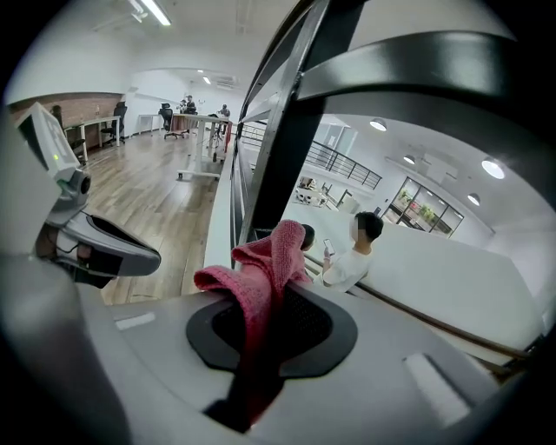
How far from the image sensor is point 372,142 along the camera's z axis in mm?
4203

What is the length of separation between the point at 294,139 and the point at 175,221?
1.035 meters

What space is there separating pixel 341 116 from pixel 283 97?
5.313 m

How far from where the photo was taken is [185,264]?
23.93 inches

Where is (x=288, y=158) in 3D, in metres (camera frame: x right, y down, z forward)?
(0.012, -0.059, 0.124)

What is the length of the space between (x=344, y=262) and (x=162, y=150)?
3486mm

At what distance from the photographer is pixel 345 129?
450.3 cm

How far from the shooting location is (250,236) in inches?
6.76

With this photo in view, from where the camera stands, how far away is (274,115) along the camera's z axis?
116 millimetres

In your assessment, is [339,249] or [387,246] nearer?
[387,246]

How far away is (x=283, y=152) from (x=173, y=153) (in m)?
2.911

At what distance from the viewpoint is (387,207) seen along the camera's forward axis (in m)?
5.236

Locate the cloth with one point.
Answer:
(261,273)

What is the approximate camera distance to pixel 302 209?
8.156 feet

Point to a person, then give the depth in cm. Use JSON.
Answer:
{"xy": [351, 262], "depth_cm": 85.0}

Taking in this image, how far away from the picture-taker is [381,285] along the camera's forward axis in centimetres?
100.6

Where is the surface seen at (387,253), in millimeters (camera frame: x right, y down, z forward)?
(1081, 354, 1035)

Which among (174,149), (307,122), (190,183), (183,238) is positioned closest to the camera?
(307,122)

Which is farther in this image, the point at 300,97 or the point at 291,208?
the point at 291,208
